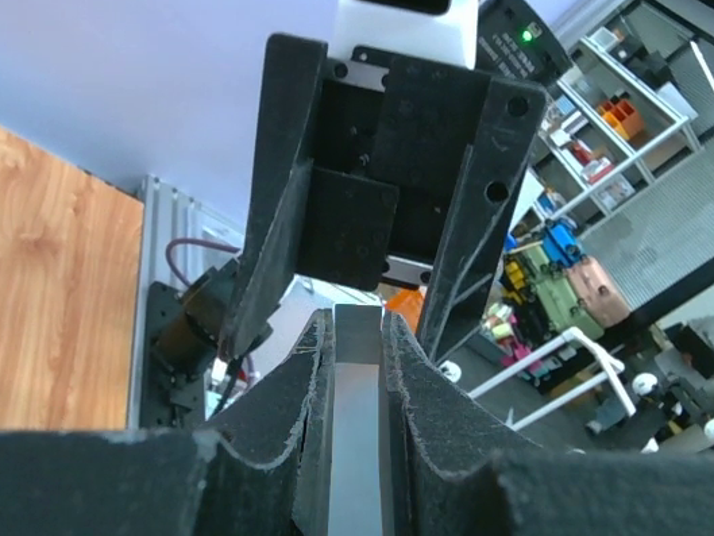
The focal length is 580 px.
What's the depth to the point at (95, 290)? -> 624 millimetres
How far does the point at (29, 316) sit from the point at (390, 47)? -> 464 millimetres
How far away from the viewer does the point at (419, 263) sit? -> 250 millimetres
